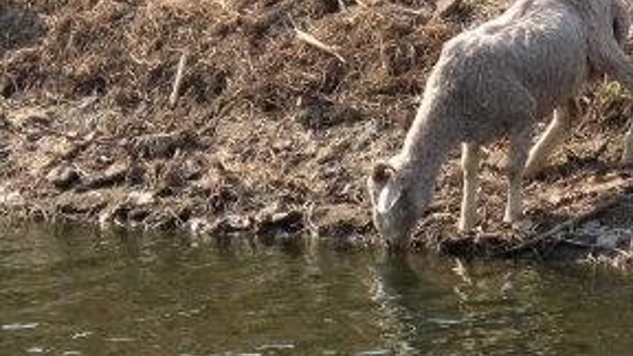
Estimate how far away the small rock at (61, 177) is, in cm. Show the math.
Opposite edges: (47, 177), (80, 178)
True span: about 23.2 cm
Span in the image = sqrt((80 - 47)^2 + (178 - 177)^2) = 33 px
Focal length: about 2740 px
Distance = focal length * true span / span in the image = 2740 * 23.2 / 33 = 1926.3 cm
